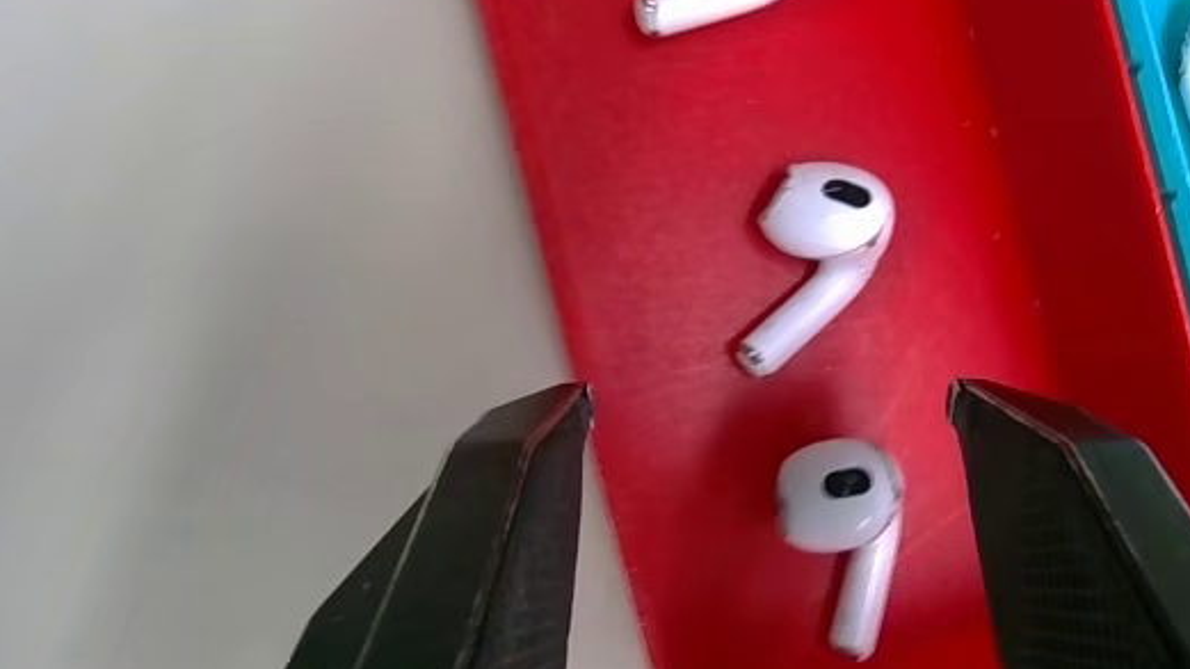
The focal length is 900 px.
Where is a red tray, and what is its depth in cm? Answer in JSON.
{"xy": [944, 58], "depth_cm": 16.3}
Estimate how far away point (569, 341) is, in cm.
15.0
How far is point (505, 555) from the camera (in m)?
0.066
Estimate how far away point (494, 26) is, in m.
0.147
